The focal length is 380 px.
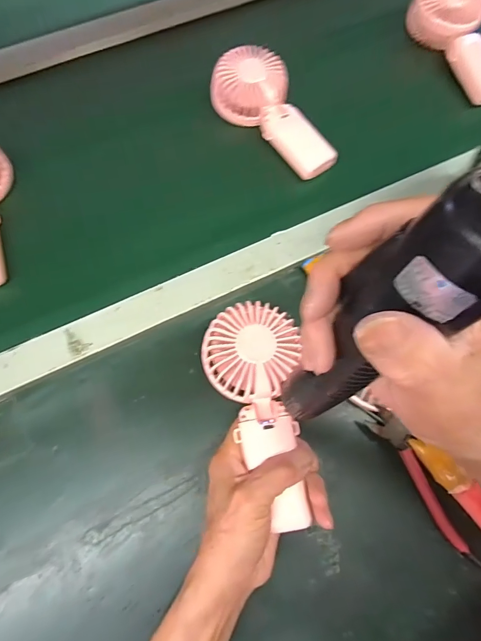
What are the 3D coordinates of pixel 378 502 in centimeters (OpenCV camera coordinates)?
(12.3, 16.3, 35.3)

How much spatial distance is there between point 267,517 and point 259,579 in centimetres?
5.1

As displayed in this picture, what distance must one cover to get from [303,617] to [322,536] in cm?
6.2

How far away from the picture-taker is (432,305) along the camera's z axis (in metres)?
0.128

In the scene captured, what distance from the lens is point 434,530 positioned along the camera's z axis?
1.127 feet

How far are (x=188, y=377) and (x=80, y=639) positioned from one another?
220 mm

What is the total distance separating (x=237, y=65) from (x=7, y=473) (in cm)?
49.2

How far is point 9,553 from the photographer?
12.36 inches

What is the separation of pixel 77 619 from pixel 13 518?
0.095 metres

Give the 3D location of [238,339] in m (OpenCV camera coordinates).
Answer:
(-0.003, 0.016, 0.325)

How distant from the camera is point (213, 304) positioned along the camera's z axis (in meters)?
0.387

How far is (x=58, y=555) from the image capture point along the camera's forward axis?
31.7 centimetres

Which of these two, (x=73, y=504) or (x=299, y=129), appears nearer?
(x=73, y=504)

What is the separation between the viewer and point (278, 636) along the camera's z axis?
1.034ft

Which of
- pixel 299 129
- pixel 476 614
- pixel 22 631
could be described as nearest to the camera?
pixel 22 631

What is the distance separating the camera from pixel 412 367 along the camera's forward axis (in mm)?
133

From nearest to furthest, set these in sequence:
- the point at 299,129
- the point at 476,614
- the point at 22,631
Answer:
the point at 22,631, the point at 476,614, the point at 299,129

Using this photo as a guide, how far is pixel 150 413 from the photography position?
35.9cm

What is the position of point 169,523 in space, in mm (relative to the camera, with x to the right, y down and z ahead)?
(-62, 176, 332)

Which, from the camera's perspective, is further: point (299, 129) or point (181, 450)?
point (299, 129)

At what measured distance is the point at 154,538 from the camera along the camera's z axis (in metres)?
0.326

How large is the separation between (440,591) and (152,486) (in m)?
0.258
